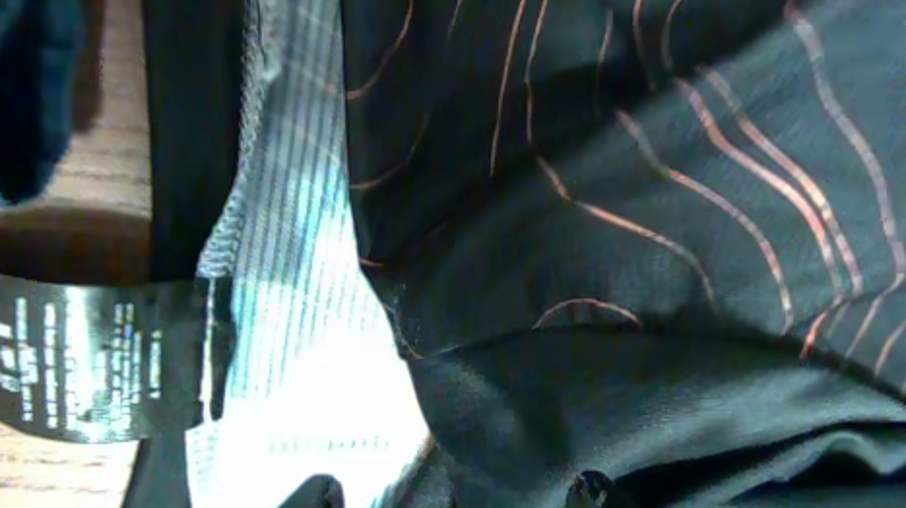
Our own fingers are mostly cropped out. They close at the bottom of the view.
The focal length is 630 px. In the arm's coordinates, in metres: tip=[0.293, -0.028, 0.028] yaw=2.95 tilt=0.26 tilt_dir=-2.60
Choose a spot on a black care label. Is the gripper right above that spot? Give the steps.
Black care label: pixel (76, 351)
Where the gripper would land: (416, 397)
Offset right in the image ≈ -0.058 m
Offset up in the image ≈ 0.018 m
Image right, in the arm's axes = (cos(yaw), sin(yaw)) = (cos(2.95), sin(2.95)) = (-0.982, 0.190)
Image up, in the arm's axes = (-sin(yaw), cos(yaw)) = (-0.190, -0.982)
Move = offset right × image right + offset up × image up = -0.058 × (-0.982, 0.190) + 0.018 × (-0.190, -0.982) = (0.054, -0.029) m
Target = tip + move = (0.293, -0.028) + (0.054, -0.029) = (0.347, -0.057) m
Length of the move = √(0.054² + (-0.029)²) = 0.061 m
Lined up (within 0.02 m)? 0.061 ≥ 0.02, so no
